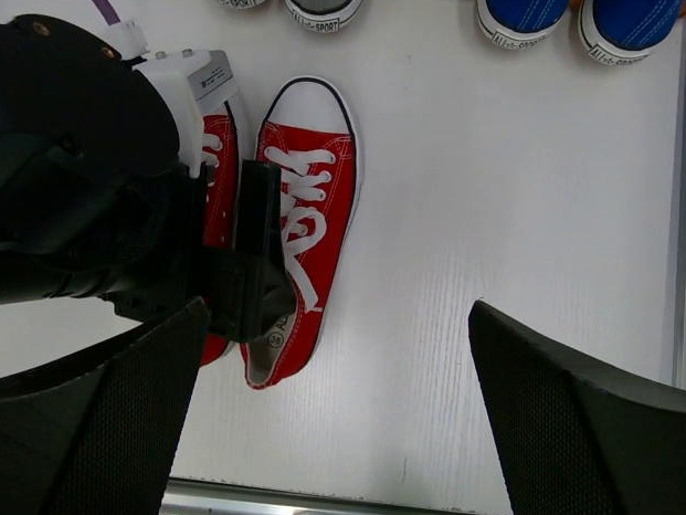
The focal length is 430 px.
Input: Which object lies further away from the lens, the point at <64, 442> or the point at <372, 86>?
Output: point at <372, 86>
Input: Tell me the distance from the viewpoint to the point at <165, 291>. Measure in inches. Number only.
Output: 9.0
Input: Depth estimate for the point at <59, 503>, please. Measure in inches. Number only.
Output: 3.0
